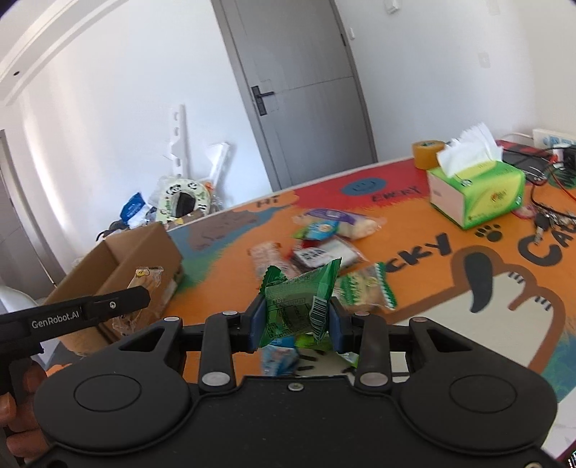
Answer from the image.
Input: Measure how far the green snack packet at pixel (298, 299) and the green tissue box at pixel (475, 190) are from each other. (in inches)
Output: I get 11.2 inches.
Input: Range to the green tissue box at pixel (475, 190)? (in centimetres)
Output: Around 28.3 centimetres.
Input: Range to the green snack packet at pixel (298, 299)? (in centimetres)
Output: Depth: 13.4 centimetres.
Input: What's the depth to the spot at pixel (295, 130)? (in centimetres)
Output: 189.8 centimetres or so.
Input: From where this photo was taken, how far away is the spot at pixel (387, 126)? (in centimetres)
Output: That's 160.6 centimetres.
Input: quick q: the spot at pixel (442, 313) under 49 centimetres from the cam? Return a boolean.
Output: true
